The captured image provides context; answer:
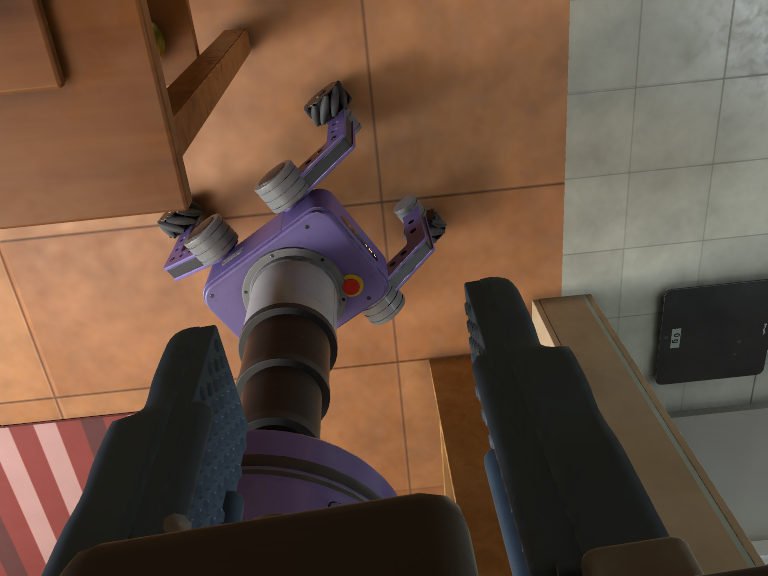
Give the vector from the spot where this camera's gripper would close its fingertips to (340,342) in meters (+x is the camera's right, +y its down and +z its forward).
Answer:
(-0.107, 0.128, 1.727)

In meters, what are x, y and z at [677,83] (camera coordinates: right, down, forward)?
(0.659, -0.459, 1.609)

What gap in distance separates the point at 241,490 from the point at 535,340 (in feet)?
1.908

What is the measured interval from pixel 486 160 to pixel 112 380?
44.41 inches

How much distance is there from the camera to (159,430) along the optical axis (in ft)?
0.393

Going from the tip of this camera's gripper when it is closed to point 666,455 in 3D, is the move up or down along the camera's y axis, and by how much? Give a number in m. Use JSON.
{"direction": "down", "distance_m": 0.291}

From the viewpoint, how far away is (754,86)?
1.621 m

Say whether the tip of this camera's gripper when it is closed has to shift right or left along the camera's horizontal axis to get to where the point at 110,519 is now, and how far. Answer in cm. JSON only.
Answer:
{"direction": "left", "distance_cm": 3.2}

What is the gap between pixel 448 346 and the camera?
190.7 centimetres

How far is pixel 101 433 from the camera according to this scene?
6.483 feet

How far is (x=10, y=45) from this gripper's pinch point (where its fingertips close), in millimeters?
677

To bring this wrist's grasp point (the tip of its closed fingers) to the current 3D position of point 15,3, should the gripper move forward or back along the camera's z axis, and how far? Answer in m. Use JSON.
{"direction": "forward", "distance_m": 0.508}

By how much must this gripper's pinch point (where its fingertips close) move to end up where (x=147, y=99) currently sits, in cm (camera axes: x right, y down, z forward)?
(-23.3, -20.6, 56.9)

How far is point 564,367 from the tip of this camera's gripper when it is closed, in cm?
5.5

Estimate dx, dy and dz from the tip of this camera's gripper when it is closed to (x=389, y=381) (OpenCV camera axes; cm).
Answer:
(2.2, 24.0, 179.3)

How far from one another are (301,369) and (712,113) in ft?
3.878

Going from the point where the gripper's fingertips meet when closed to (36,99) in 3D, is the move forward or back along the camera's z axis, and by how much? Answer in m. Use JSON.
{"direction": "forward", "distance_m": 0.564}

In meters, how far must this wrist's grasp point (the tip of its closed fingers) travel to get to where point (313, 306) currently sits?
1.028

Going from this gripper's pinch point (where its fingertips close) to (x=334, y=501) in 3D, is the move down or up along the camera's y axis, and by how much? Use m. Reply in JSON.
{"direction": "down", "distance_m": 0.187}

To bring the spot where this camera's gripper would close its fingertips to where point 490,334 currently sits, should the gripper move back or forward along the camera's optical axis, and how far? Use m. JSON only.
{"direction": "back", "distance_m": 0.027}
